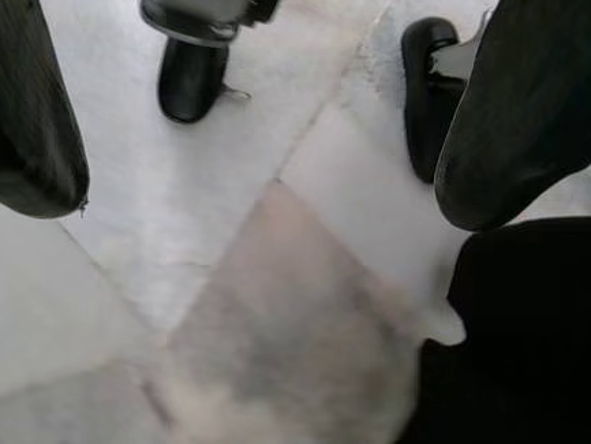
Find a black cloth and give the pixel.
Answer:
(554, 409)

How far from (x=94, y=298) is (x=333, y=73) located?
376 millimetres

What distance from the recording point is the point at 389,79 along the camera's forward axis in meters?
0.65

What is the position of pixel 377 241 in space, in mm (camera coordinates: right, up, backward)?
(95, -23, -653)

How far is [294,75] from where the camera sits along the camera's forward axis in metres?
0.63

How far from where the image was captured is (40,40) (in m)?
0.08

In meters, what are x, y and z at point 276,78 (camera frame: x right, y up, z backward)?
(-0.024, 0.162, -0.627)

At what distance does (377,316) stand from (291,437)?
181 millimetres

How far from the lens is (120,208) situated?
60.4cm

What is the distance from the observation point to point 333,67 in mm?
636

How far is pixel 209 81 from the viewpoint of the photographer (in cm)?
60.4

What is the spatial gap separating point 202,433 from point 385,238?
12.58 inches

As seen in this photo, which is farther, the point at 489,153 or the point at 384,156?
the point at 384,156

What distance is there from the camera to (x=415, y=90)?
2.083ft

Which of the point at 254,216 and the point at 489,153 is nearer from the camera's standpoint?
the point at 489,153

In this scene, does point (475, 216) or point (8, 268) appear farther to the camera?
point (8, 268)

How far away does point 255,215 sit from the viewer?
0.63m
